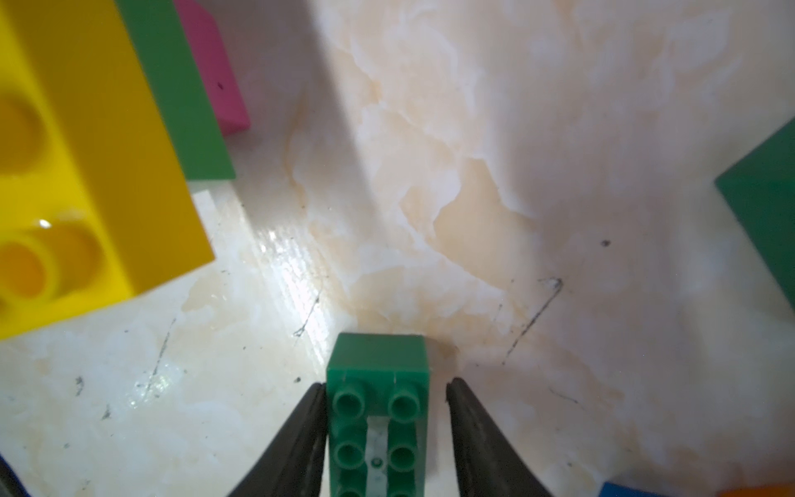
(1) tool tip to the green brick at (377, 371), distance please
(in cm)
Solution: Measured at the fingertips, my distance to the green brick at (377, 371) is 1.9 cm.
